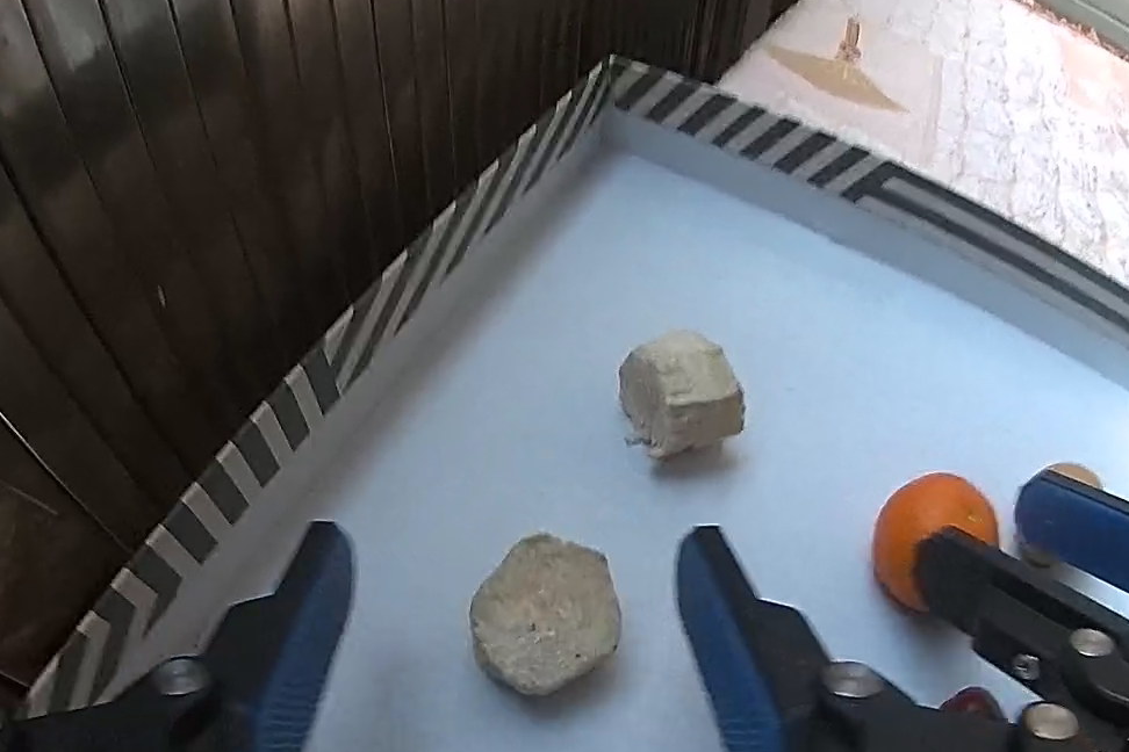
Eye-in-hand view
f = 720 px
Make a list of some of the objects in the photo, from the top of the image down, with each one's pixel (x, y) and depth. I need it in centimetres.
1. gray stone: [680, 391], 15.4 cm
2. gray stone: [548, 614], 13.1 cm

